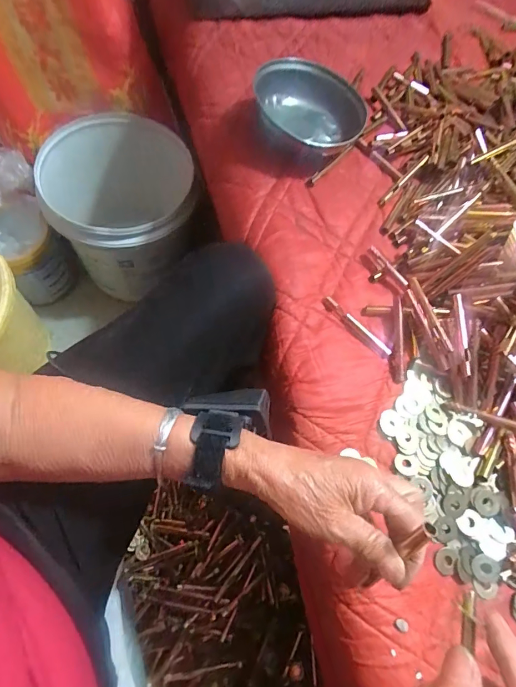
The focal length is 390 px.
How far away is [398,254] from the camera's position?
1.502 ft

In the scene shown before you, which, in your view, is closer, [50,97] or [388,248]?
[388,248]

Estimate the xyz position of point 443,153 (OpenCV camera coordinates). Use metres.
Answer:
(0.234, -0.240, 0.492)

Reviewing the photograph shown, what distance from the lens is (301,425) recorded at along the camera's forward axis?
1.236ft

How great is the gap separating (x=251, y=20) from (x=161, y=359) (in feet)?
1.722

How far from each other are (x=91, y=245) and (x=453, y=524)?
2.103 ft

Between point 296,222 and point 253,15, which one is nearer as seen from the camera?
point 296,222

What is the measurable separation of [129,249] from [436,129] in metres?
0.499

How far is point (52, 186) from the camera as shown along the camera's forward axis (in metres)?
0.824

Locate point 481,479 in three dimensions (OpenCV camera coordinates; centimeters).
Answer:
(20.1, 12.2, 35.4)

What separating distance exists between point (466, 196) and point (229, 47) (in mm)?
401

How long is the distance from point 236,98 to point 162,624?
2.414ft

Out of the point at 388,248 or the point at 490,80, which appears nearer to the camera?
the point at 388,248

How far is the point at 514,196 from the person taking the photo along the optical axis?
0.464 metres

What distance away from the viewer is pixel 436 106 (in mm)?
508

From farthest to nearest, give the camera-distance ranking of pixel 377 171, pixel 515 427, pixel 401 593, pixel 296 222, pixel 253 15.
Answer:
pixel 253 15 > pixel 377 171 > pixel 296 222 > pixel 515 427 > pixel 401 593

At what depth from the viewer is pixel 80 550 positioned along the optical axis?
1.138 ft

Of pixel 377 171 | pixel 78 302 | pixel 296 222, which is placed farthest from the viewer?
pixel 78 302

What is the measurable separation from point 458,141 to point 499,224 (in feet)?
0.515

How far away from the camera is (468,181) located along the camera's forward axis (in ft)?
1.557

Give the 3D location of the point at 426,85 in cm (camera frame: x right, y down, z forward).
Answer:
(24.9, -38.1, 57.3)

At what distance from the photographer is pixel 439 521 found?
0.350 m

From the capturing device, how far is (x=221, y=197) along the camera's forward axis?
50.1 cm
